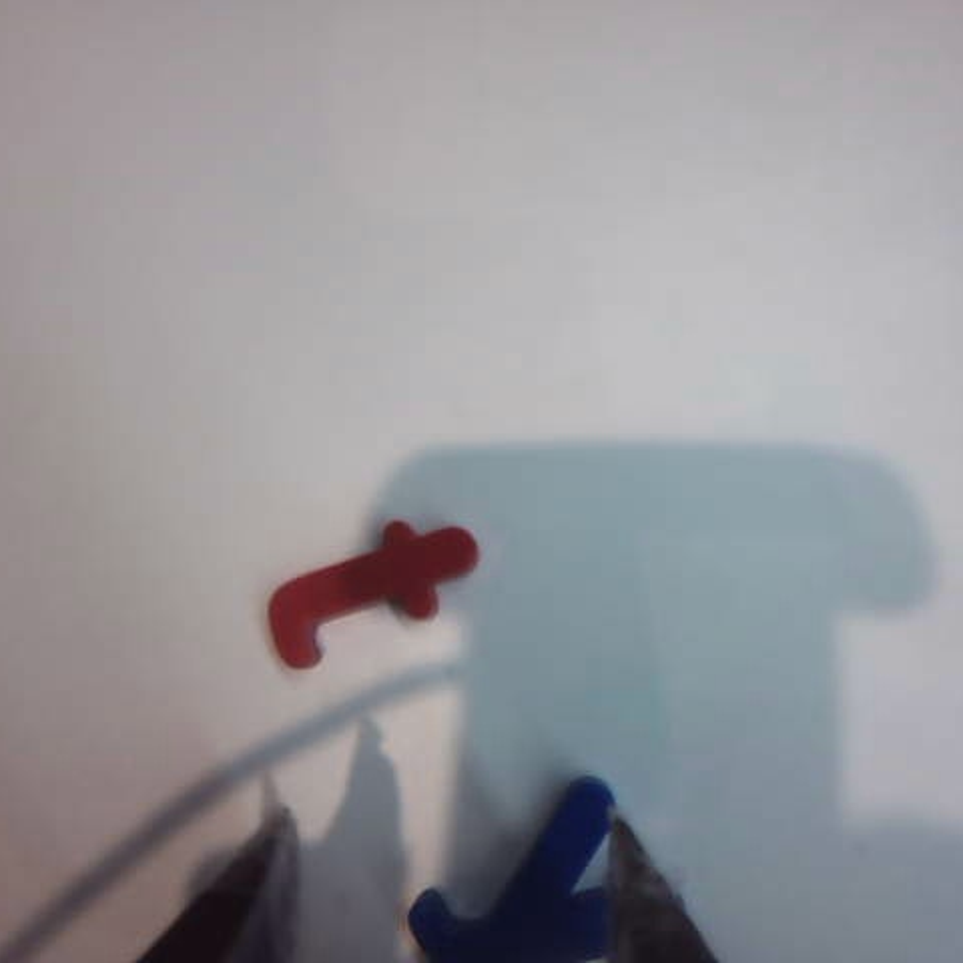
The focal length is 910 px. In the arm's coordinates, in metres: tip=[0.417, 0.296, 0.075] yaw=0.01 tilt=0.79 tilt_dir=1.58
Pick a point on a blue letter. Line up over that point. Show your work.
Blue letter: pixel (516, 893)
Going straight down, the gripper lands at: (472, 799)
Offset right in the image ≈ 0.007 m
Offset up in the image ≈ -0.012 m
Image right, in the arm's axes = (cos(yaw), sin(yaw)) = (cos(0.01), sin(0.01)) = (1.000, 0.010)
Image up, in the arm's axes = (-sin(yaw), cos(yaw)) = (-0.010, 1.000)
Move = offset right * image right + offset up * image up = 0.007 * (1.000, 0.010) + (-0.012) * (-0.010, 1.000) = (0.007, -0.012) m
Target = tip + move = (0.417, 0.296) + (0.007, -0.012) = (0.424, 0.284) m
Length of the move = sqrt(0.007^2 + (-0.012)^2) = 0.014 m
Already lined up (within 0.02 m)? 0.014 < 0.02, so yes
